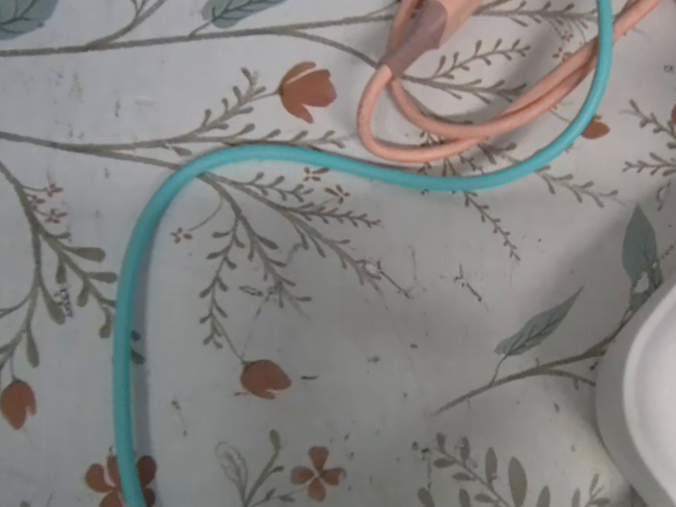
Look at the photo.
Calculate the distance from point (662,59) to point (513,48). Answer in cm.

Straight line: 4.6 cm.

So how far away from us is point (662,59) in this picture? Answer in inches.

6.9 in.

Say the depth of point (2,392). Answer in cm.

Estimated at 17.7 cm.

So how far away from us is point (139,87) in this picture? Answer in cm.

19.3 cm from the camera.

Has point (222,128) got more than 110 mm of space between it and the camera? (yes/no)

yes

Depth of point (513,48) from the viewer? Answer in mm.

The depth is 182 mm.

